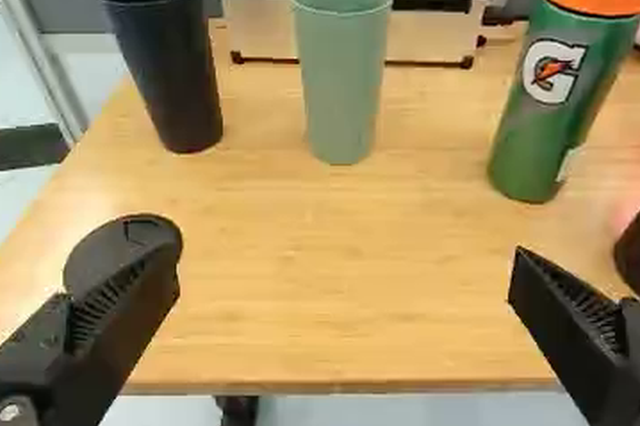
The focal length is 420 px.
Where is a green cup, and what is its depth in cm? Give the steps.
Location: (336, 43)
Edges: (302, 71), (382, 71)
Size in the image = 382 - 302 = 80 px
True size ≈ 7.3 cm
Depth = focal length · true size / size in the image = 420 · 7.3 / 80 = 38.3 cm
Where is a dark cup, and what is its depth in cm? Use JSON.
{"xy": [154, 8], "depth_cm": 35.0}
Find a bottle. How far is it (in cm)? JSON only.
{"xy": [585, 18], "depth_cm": 29.6}
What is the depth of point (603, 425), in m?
0.12
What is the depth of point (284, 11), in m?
0.56
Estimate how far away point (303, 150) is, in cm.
47.1
